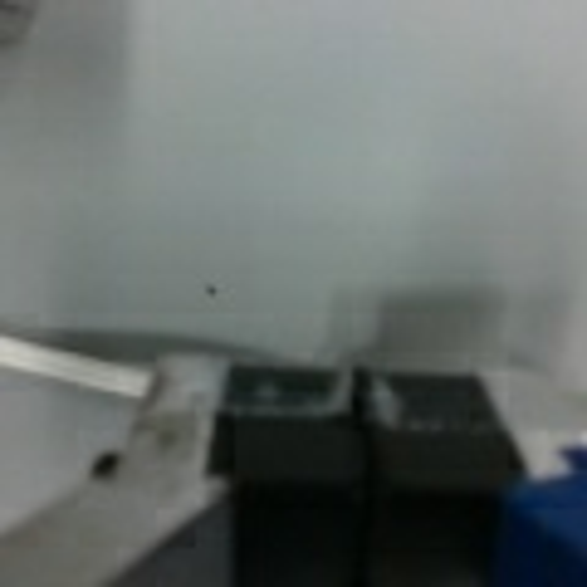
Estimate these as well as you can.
From this vantage point, how far off is the spot at pixel <41, 408>? (Unit: inches) 7.5 inches
Camera-to-spot at pixel <393, 207> range? (Unit: inches) 6.9 inches
Is the spot at pixel <442, 154> less than 10 inches away from where the picture was taken? yes
Determine the distance from the spot at pixel <442, 154> to the spot at pixel <535, 217>. (Unit: inches) 1.1 inches
